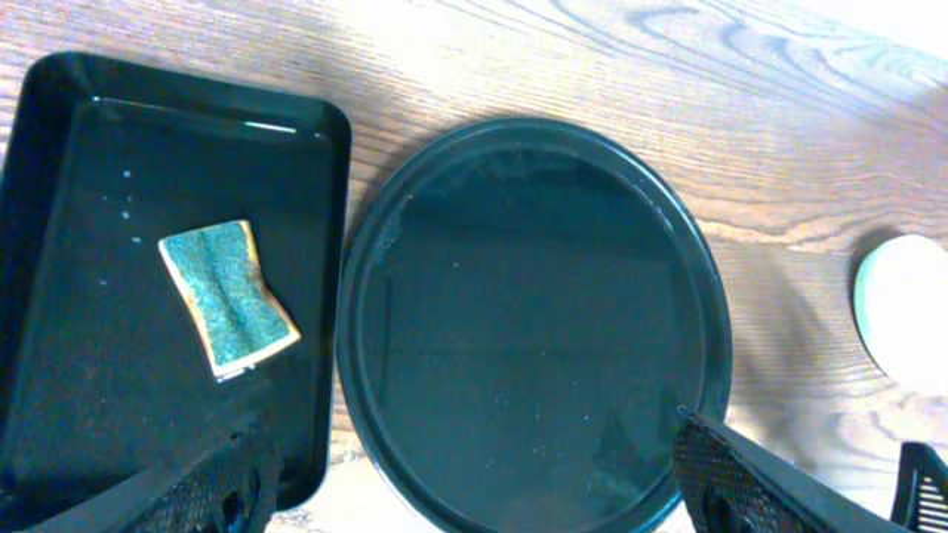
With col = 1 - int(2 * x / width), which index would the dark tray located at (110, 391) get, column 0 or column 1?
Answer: Column 1
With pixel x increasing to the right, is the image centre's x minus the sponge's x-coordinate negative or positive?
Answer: Positive
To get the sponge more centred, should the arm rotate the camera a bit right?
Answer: No
